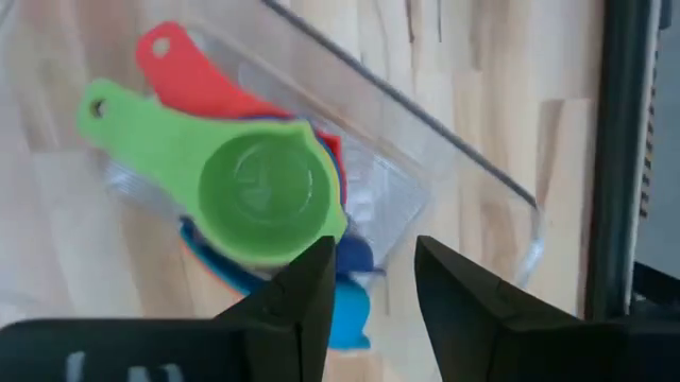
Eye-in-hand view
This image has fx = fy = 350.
1. Can you tell how far pixel (x=459, y=124) is from the camera?
24.9 centimetres.
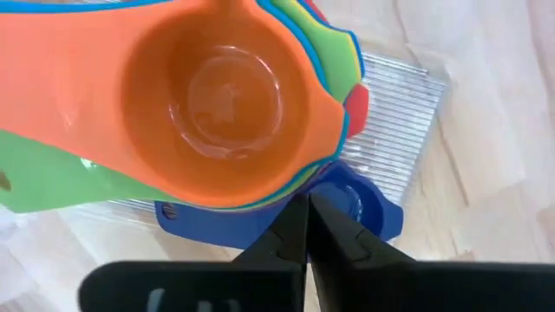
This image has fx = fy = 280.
2. Can you tell how far pixel (x=470, y=102) is from the camera?
15.3 centimetres.
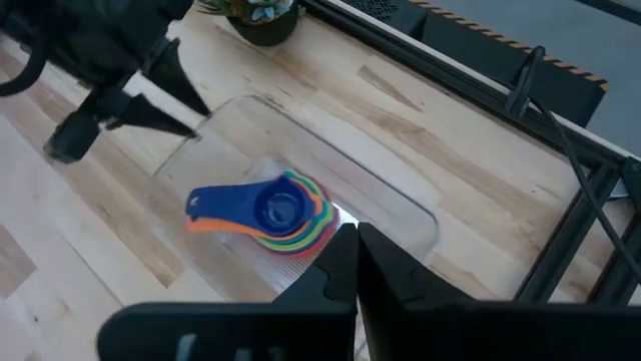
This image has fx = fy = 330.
3. Can you tell how far pixel (x=172, y=299) is from the camera?
36.2 centimetres.
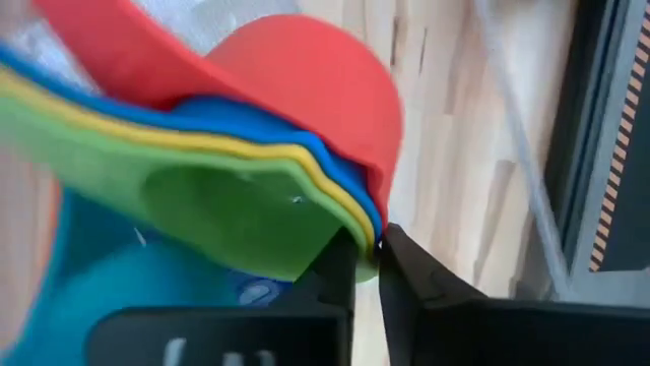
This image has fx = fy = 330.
4. Can you tell how far pixel (x=584, y=21) is from the camera?
24.5 centimetres.
